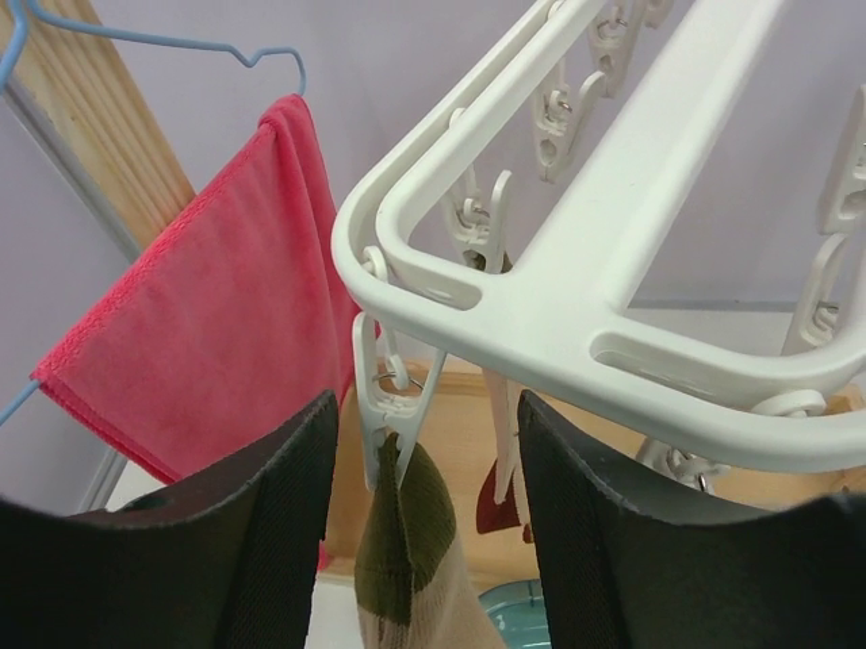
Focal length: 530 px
Input: Side offset from my fingertips to the pink cloth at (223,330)?
(A) 130 mm to the right
(B) 130 mm to the left
Output: B
Input: how much further does the gripper need to advance to be level with the pink cloth
(A) 299 mm
(B) 138 mm
(C) 1399 mm
(D) 647 mm
Output: B
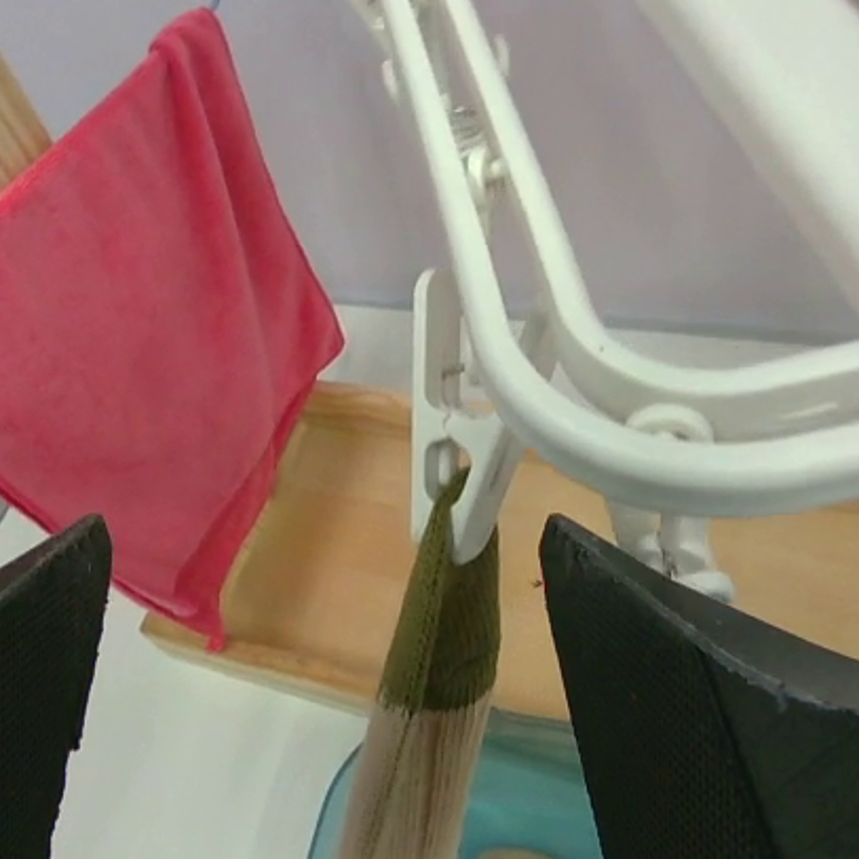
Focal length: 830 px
Input: Side offset from my fingertips to the beige ribbed sock at (429,718)?
(A) 22 mm to the right
(B) 22 mm to the left
Output: A
Input: how much further does the gripper need to advance to be level with the pink cloth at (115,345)
(A) 465 mm
(B) 125 mm
(C) 241 mm
Output: C
